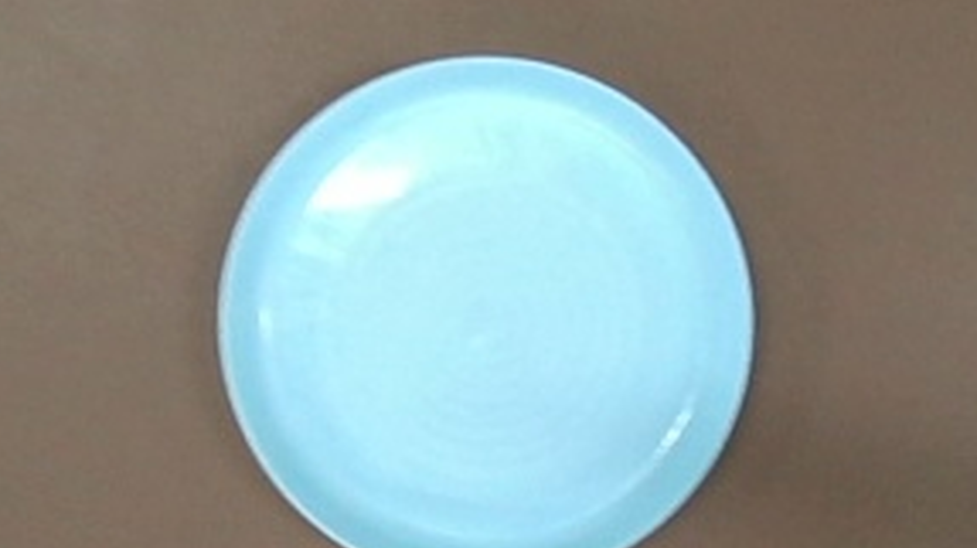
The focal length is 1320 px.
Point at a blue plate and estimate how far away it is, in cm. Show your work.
Location: (485, 321)
Edge pixels: (219, 323), (754, 323)
Span in pixels = 754 - 219 = 535 px
True span ≈ 18.7 cm
Depth = focal length · true span / span in pixels = 1320 · 18.7 / 535 = 46.1 cm
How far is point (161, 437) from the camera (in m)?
0.479
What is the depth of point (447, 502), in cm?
48.3
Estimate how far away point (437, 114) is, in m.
0.461
